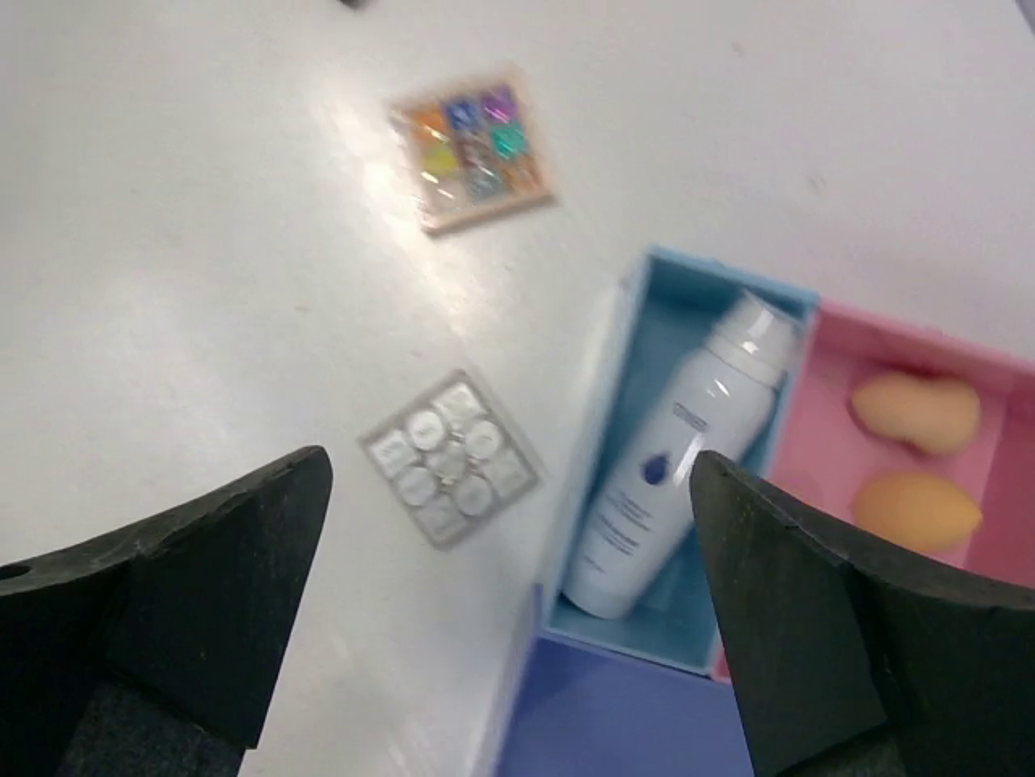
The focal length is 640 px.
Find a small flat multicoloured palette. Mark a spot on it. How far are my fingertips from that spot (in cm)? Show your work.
Where the fingertips would meet: at (506, 465), depth: about 14.9 cm
Small flat multicoloured palette: at (473, 151), depth: about 33.0 cm
Ahead = object depth - fingertip depth = 33.0 - 14.9 = 18.1 cm
Right of the fingertips: about -2.5 cm
Down from the fingertips: about -14.0 cm
Straight-line distance = sqrt(ahead^2 + right^2 + down^2) = sqrt(18.1^2 + (-2.5)^2 + (-14.0)^2) = 23.0 cm
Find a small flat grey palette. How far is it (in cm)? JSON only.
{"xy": [447, 460], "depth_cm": 33.0}
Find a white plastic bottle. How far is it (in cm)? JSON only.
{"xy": [681, 454], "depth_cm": 26.3}
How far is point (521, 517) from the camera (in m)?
0.335
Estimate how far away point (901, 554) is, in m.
0.087
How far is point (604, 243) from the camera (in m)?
0.335
